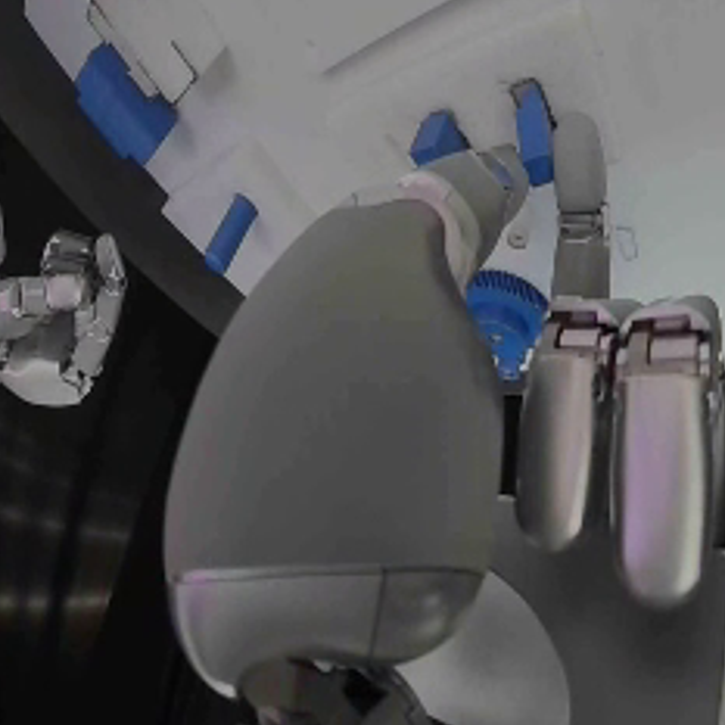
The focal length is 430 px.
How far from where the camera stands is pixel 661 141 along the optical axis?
0.109 m

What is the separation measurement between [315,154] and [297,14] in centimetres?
7.2

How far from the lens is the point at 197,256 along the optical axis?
40.4 cm

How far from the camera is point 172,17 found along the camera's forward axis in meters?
0.154

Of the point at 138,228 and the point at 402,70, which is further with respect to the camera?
the point at 138,228

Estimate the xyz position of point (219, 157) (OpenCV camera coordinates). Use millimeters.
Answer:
(-93, -95, 246)

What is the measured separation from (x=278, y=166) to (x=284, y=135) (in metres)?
0.024

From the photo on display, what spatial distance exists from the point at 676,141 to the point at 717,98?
0.068 feet

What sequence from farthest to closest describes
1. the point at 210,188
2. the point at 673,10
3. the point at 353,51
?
the point at 210,188
the point at 353,51
the point at 673,10

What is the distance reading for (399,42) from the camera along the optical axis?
0.435ft

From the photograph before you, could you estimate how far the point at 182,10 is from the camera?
15.6cm

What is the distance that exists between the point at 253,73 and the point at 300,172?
5.3cm

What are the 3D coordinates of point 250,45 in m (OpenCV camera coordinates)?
(-0.057, -0.108, 0.167)

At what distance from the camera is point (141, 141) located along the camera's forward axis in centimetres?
22.0

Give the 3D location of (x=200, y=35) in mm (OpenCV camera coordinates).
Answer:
(-81, -109, 164)

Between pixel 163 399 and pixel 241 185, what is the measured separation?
1.035 m

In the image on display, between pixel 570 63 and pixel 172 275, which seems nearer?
pixel 570 63

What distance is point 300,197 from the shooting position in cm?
23.8

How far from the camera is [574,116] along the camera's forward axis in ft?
0.364

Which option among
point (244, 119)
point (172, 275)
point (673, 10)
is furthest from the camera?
point (172, 275)

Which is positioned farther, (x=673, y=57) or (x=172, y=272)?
(x=172, y=272)

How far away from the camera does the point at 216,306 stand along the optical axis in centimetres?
49.6

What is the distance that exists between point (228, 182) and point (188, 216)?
0.080 meters
